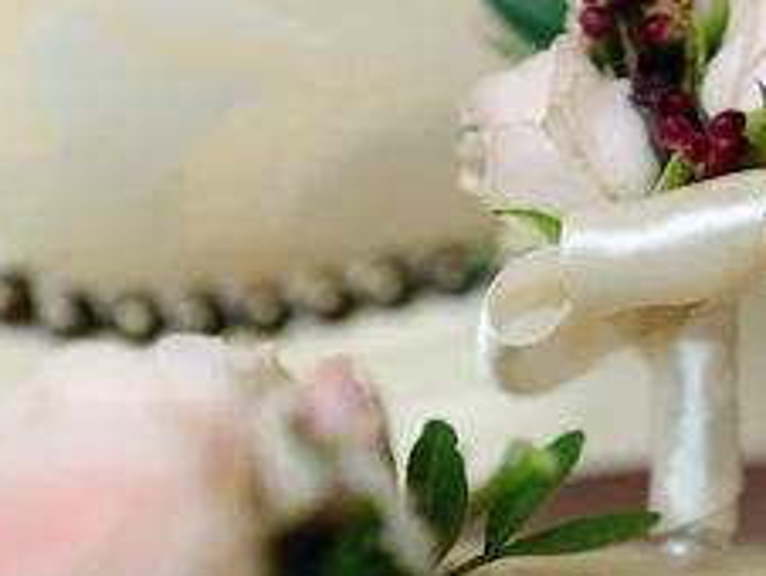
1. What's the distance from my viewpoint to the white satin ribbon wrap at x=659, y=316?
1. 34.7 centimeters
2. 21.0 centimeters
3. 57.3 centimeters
1
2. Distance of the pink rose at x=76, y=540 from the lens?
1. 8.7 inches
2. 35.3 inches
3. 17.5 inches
1
